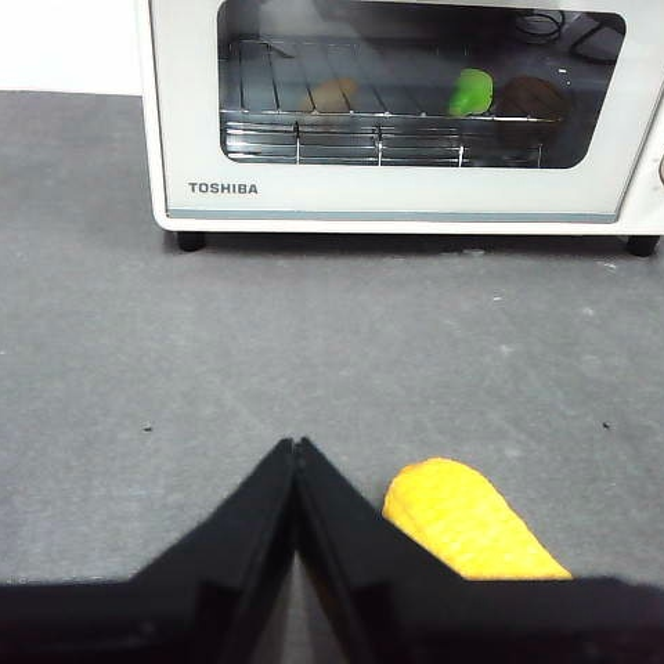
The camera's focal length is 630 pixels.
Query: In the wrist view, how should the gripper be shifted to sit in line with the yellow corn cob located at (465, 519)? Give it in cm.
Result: 5.6 cm right / 6.1 cm down
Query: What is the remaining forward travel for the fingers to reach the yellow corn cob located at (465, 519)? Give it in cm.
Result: 7.0 cm
